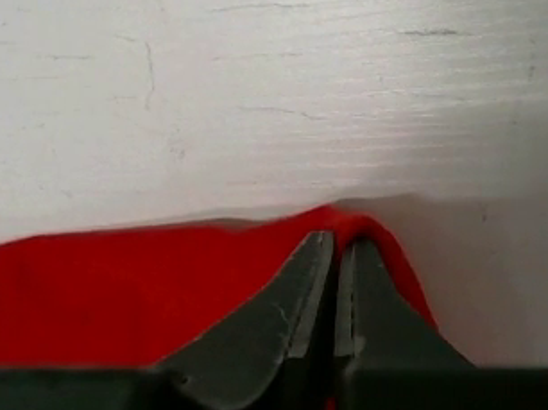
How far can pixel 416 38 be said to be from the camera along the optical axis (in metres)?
0.149

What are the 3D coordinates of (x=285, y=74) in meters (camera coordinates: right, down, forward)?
(0.003, -0.031, 0.164)

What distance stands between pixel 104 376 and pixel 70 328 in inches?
6.83

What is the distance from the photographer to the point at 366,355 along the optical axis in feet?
0.279

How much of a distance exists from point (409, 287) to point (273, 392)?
0.332 feet

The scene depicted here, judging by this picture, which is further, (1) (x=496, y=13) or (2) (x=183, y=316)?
(2) (x=183, y=316)

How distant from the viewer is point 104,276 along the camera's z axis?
0.645ft

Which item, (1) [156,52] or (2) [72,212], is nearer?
(1) [156,52]

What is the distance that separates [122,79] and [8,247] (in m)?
0.064

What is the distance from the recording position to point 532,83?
0.470 feet

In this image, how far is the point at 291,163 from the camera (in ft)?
0.568

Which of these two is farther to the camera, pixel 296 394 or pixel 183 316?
pixel 183 316

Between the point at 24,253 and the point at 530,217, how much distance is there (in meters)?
0.139

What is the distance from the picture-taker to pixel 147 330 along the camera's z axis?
19.3 cm

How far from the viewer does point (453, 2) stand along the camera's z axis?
0.143 meters

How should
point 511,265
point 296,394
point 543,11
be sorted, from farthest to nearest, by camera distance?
point 511,265, point 543,11, point 296,394

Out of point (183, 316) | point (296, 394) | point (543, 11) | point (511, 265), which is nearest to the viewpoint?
point (296, 394)

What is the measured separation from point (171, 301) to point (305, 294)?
0.280ft

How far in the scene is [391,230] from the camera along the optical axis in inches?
6.67

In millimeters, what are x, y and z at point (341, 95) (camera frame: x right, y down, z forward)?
(16, -25, 161)

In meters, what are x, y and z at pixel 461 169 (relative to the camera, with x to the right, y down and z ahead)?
(0.043, -0.008, 0.157)

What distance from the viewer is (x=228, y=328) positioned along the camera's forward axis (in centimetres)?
9.7

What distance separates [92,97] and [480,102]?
0.100 meters
